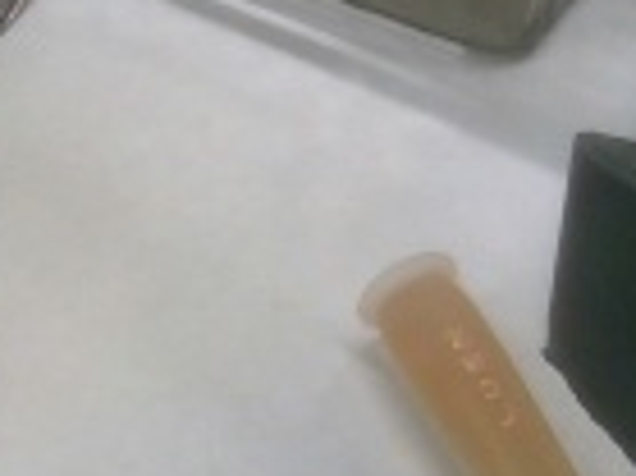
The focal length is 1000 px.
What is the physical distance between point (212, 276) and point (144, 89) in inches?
2.59

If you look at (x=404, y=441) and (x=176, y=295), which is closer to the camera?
(x=404, y=441)

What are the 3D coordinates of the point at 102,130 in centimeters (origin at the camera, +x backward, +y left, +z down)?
(-24.7, 5.5, -2.7)

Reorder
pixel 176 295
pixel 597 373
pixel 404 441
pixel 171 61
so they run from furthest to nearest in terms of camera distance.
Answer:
pixel 171 61 → pixel 176 295 → pixel 404 441 → pixel 597 373

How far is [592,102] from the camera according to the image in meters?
0.244

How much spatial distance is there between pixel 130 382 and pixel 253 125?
0.075 metres

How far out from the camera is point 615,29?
0.851 ft

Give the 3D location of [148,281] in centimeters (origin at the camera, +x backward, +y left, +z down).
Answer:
(-21.7, 3.7, 0.9)

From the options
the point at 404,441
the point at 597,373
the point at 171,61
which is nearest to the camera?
the point at 597,373

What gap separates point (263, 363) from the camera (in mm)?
203

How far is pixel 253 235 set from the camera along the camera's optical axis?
8.81 inches

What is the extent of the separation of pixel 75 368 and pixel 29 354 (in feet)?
0.036

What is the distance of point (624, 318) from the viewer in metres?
0.098

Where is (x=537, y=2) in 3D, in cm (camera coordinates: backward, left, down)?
(-24.4, -5.2, -5.7)

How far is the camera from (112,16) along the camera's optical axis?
27.7cm

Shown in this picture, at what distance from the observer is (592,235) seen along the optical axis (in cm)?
10.2

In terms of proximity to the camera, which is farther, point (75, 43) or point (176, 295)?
point (75, 43)

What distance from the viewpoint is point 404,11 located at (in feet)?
0.848

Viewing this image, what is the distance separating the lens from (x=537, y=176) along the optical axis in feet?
0.757

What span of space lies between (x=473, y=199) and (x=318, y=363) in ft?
0.177

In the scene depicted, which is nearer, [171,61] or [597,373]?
[597,373]

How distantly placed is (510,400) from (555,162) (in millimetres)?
72
